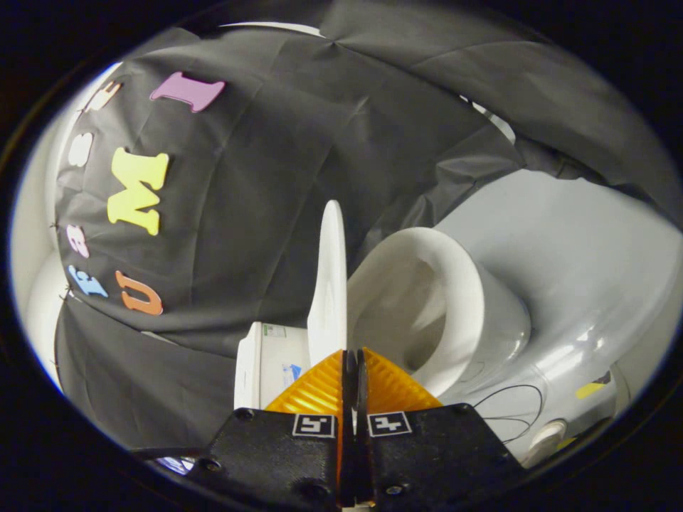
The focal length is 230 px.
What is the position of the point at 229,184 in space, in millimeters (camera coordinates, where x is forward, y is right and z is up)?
(761, -431, 313)

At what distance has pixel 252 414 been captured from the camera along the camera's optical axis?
2.50 inches

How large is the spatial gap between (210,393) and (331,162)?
1.560m

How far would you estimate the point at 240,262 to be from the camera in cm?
97.7

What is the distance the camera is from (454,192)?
83.9 centimetres

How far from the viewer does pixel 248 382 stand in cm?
41.9

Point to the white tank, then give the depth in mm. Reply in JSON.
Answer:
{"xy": [265, 367], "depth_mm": 469}

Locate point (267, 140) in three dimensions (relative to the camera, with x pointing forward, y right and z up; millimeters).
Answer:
(700, -275, 480)

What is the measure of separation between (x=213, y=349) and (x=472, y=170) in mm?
1752

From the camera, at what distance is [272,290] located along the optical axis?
111.5 centimetres

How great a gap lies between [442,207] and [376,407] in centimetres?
99.6

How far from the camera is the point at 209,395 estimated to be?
94.4 cm

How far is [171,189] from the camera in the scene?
687 millimetres

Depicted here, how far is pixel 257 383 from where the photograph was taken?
419 millimetres

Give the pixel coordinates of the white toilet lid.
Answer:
(331, 284)

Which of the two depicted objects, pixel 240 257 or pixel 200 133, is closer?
pixel 200 133

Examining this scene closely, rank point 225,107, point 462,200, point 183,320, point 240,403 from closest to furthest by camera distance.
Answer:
point 240,403, point 225,107, point 462,200, point 183,320

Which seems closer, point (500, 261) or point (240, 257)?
point (500, 261)

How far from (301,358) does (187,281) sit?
795mm
